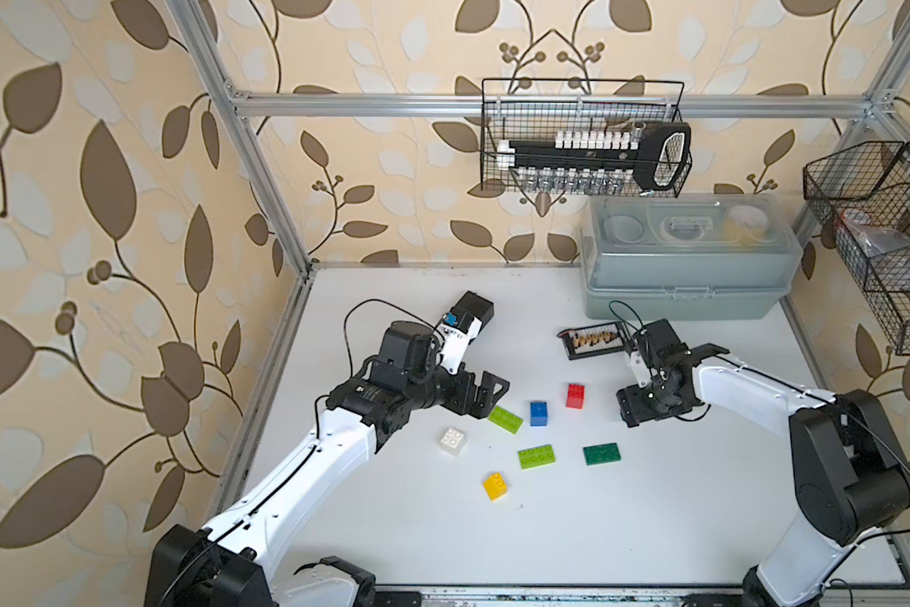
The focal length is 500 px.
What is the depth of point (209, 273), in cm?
91.0
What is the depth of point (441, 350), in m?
0.716
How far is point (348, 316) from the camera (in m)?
0.671
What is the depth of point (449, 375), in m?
0.718
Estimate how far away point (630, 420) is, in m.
0.870
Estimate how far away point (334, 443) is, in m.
0.523
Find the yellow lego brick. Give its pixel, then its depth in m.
(494, 482), 0.868 m
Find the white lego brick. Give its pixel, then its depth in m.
(452, 441), 0.904 m
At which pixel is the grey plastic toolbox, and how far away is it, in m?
(643, 256), 0.960 m
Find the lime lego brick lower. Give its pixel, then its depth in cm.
(536, 456), 91.6 cm
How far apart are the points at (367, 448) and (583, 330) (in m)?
0.627
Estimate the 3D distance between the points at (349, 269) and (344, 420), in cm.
74.3
